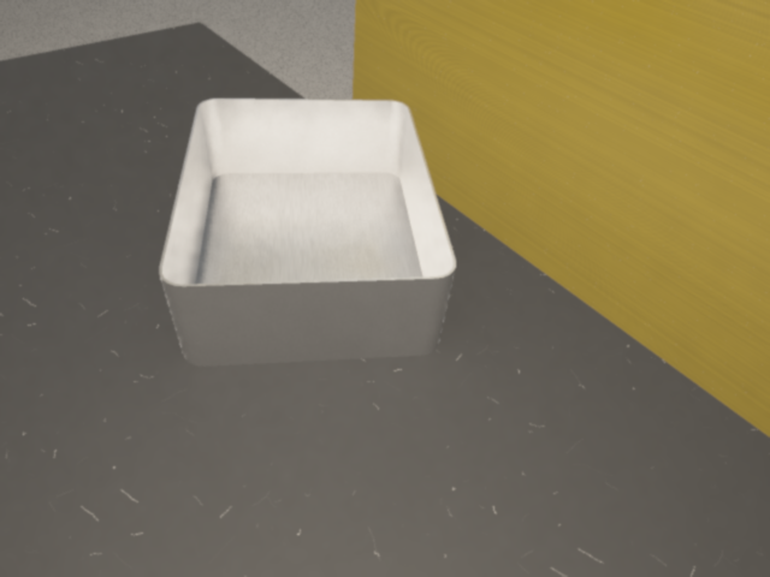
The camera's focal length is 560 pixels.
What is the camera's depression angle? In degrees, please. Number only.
45

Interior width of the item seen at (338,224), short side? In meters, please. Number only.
0.213

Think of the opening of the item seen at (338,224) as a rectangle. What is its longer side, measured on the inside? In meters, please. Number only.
0.270

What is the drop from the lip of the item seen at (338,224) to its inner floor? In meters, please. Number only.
0.090

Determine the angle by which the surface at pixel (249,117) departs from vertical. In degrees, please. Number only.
0

